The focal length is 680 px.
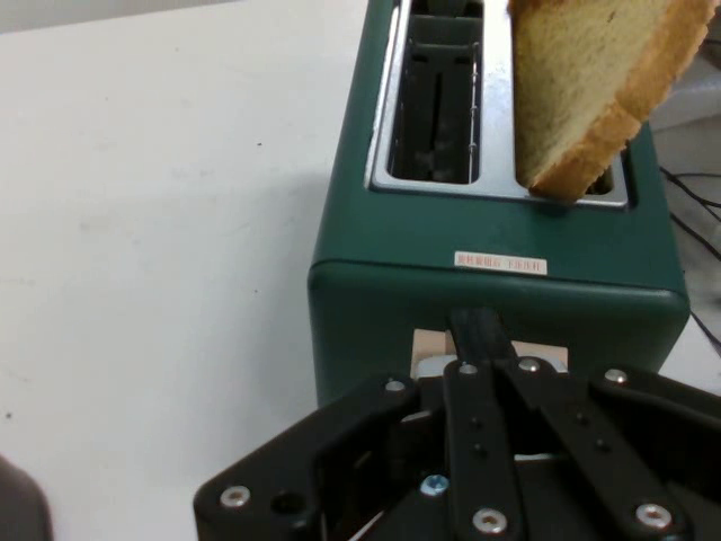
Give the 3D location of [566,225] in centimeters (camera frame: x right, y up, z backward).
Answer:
(6.5, 1.4, -21.8)

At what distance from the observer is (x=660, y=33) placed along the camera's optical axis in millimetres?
195

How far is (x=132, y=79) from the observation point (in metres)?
0.538

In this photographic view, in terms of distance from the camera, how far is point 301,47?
56.7 centimetres

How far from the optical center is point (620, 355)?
21.2 centimetres

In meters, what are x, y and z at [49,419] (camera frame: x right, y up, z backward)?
(-0.154, -0.074, -0.339)

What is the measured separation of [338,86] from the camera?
53.1 cm

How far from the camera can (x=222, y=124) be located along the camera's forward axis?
0.499m

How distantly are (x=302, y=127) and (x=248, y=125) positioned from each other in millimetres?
40

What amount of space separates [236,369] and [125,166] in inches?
7.47

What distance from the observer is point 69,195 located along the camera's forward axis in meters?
0.448

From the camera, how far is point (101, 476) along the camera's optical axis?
32.0cm

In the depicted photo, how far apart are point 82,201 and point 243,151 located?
111mm

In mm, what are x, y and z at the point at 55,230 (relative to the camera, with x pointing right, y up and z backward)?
(-190, 24, -427)

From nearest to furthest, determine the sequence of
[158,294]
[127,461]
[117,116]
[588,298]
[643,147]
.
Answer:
[588,298], [643,147], [127,461], [158,294], [117,116]

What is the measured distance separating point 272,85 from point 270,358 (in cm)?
25.7

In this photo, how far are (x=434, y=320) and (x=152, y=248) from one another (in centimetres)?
25.7

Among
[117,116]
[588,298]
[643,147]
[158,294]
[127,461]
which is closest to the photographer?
[588,298]

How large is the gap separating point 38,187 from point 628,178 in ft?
1.225

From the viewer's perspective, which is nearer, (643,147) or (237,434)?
(643,147)

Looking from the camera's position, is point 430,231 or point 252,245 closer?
point 430,231

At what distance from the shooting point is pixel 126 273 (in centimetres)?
40.4

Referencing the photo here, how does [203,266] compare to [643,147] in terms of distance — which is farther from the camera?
[203,266]
